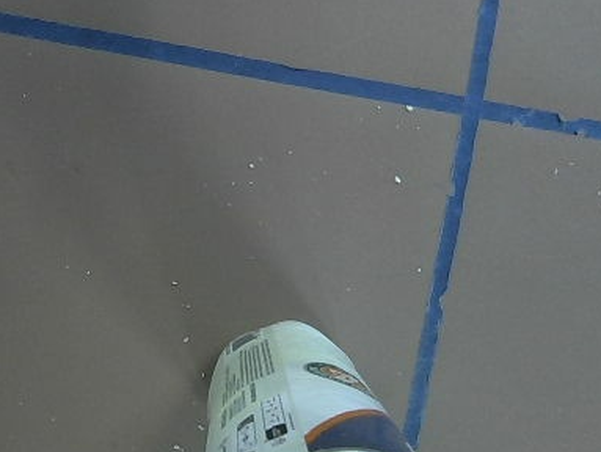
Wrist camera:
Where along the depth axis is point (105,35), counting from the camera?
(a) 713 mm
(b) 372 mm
b
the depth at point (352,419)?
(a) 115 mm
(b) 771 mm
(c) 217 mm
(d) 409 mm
c
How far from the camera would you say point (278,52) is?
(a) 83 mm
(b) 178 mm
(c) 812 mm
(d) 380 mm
d
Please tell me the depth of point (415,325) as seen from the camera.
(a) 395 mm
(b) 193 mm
a
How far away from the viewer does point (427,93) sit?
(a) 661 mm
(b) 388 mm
b
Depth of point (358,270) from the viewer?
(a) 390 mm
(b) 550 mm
a
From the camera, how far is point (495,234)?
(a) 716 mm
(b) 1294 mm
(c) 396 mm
c
